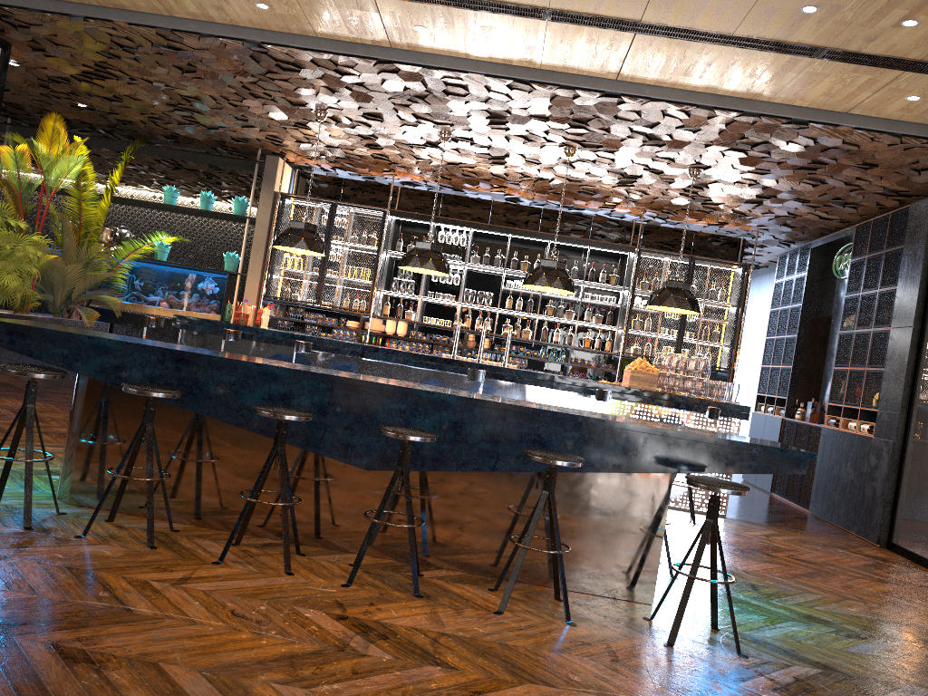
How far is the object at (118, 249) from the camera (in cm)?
1173.6
